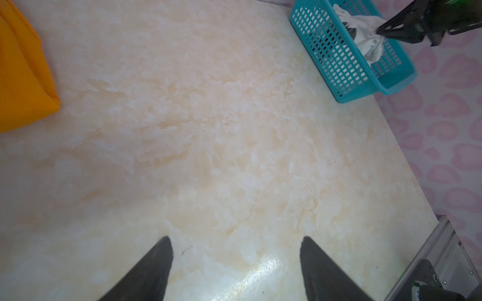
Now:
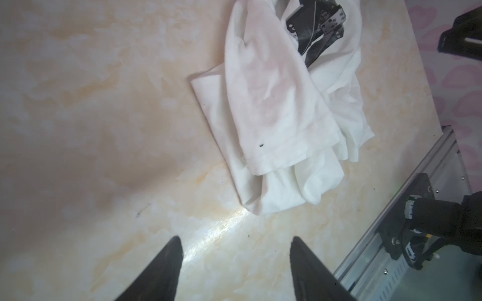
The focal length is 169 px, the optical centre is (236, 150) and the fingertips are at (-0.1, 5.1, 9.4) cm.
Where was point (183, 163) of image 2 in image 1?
[219, 216]
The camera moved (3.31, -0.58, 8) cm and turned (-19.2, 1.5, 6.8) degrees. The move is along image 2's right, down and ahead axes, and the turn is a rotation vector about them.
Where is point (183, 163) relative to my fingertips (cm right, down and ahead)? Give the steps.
Match in image 1: (219, 216)
Lens distortion: small
Without the rotation = (219, 216) rotated by (19.2, -1.5, -6.8) degrees = (220, 158)
Shift in x = 220 − 183 = 37 px
Pixels from centre = 220 − 236 = -16 px
Depth = (focal length × move right − pixels from centre × move ahead) / shift = (169 × 3.31 − (-16) × 8) / 37 = (559.39 − (-128)) / 37 = 687.39 / 37 = 18.6 cm
Right of the camera = (x − centre x) × depth / focal length = (183 − 236) × 18.6 / 169 = -5.8 cm
Down from the camera = (y − centre y) × depth / focal length = (163 − 150) × 18.6 / 169 = 1.4 cm
From the fingertips = (right, down, depth) − fingertips = (-5.8, 1.4, 18.6) − (-0.1, 5.1, 9.4) = (-5.7, -3.7, 9.2) cm
Between the fingers? no
